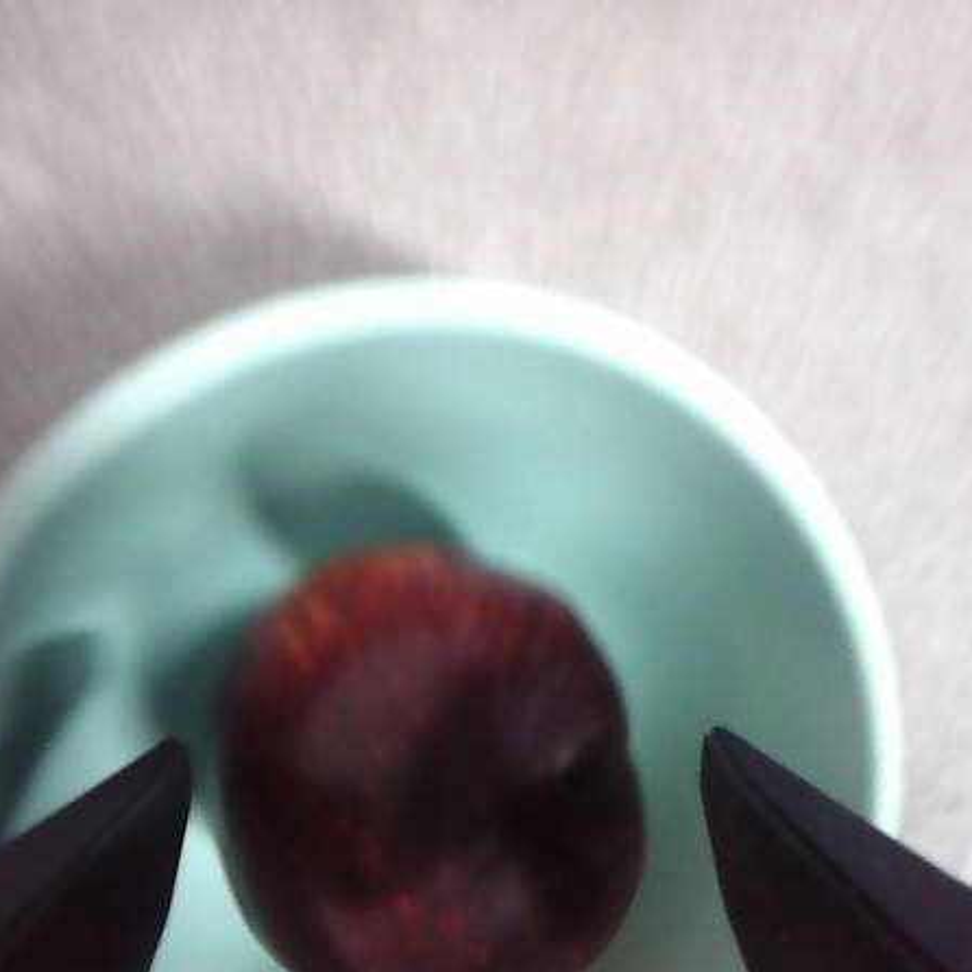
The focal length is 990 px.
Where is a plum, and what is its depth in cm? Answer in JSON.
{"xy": [432, 809], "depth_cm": 10.4}
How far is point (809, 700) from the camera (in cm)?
14.3
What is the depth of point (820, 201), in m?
0.19
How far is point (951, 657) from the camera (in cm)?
19.8
